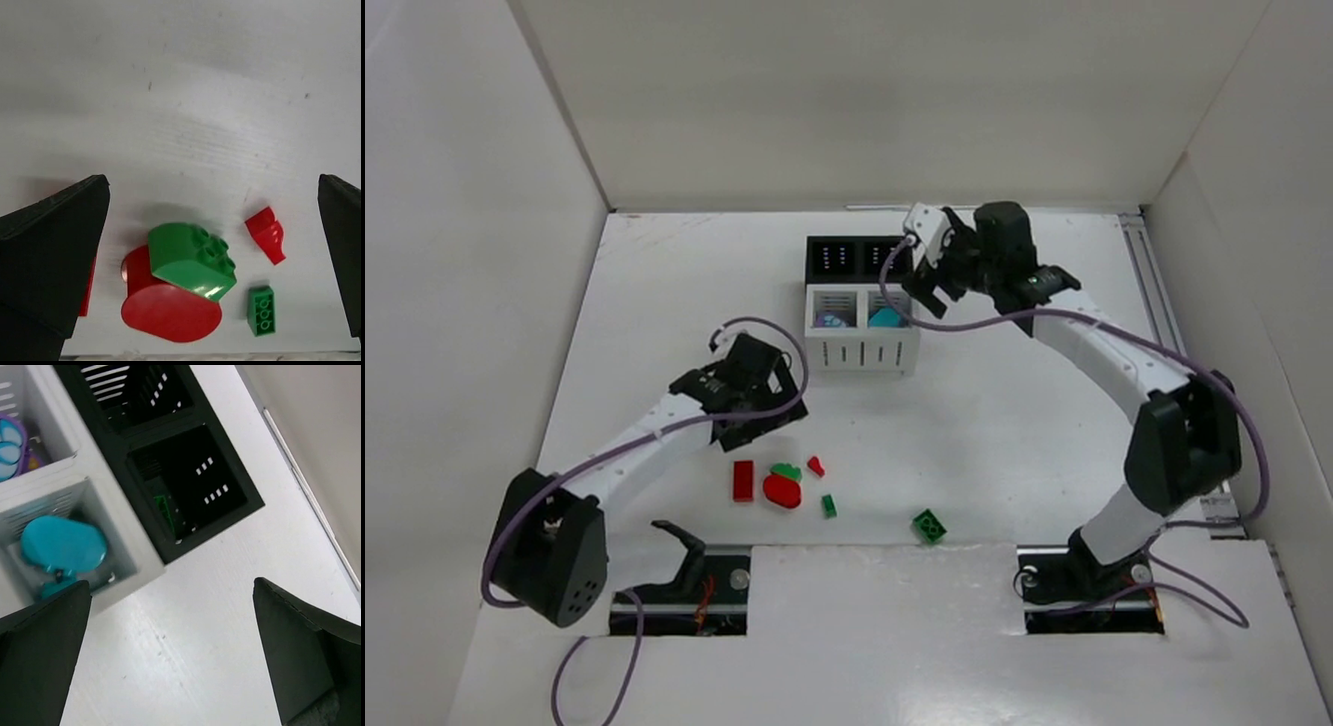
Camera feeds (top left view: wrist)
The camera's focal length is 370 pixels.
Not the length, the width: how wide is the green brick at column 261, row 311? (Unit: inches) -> Close to 0.8 in.
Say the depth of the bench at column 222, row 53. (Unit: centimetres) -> It's about 17.7 cm away.
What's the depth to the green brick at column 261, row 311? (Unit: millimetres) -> Close to 255 mm.
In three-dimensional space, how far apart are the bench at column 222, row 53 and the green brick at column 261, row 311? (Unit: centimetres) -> That's roughly 18.2 cm.
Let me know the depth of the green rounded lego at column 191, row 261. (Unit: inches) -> I'd say 7.5 in.
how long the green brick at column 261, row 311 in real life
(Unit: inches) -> It's 1.4 in long.
